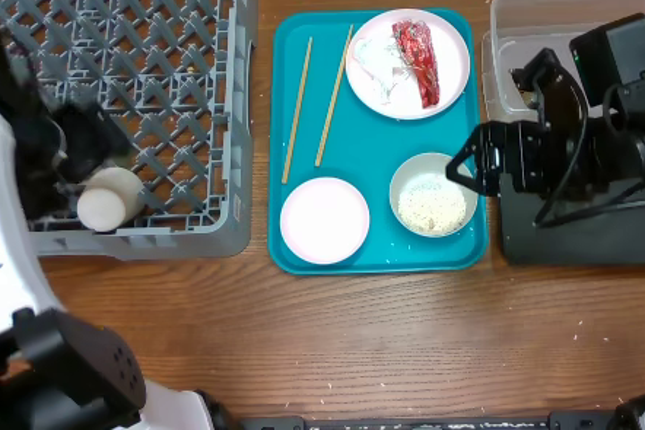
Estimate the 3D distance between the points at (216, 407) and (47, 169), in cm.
30.0
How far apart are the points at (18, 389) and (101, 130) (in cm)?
30.0
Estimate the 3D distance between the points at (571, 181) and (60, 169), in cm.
47.8
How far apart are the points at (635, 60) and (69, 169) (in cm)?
52.5
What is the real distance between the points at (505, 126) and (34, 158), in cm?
43.0
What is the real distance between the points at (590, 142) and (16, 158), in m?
0.49
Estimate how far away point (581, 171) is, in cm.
56.6
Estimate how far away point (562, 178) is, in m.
0.58
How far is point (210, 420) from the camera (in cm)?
68.1
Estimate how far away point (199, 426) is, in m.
0.65
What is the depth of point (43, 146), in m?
0.60
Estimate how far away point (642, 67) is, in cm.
50.5
